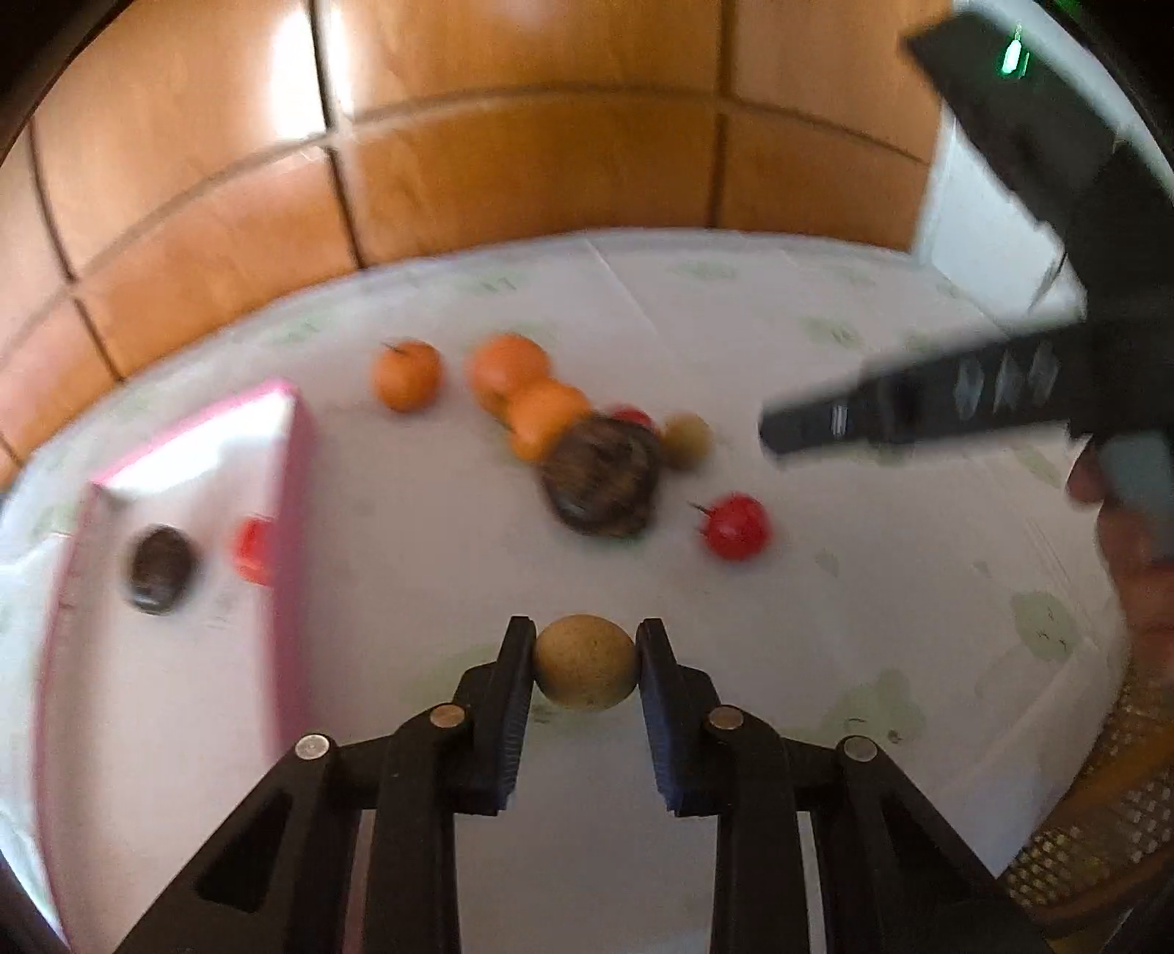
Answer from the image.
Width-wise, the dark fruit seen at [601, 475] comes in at 0.045 meters.
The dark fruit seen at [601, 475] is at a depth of 0.168 meters.
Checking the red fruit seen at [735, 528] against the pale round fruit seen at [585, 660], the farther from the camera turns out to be the red fruit.
